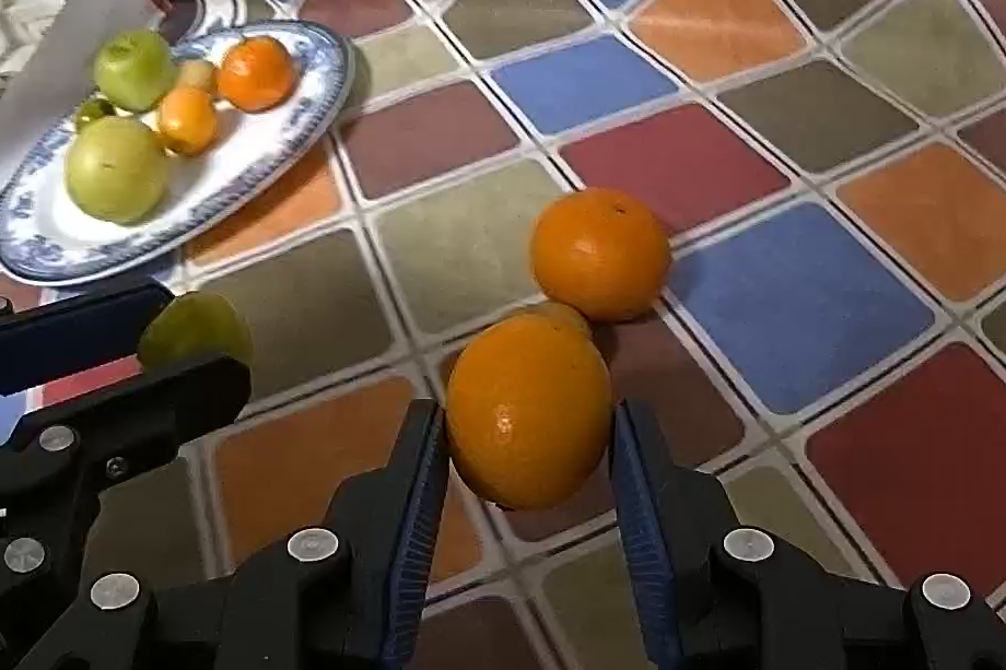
With the gripper at the image centre, which of its sides is less likely to bump the small greenish fruit near (192, 325), left or right? -> Right.
To move the view from the green apple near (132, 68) over to the large orange near (527, 394), should the camera pan left or right? -> Right.
If this image were rotated a full 360 degrees, on which side of the green apple would the large orange near (527, 394) be, left or right? -> Right.
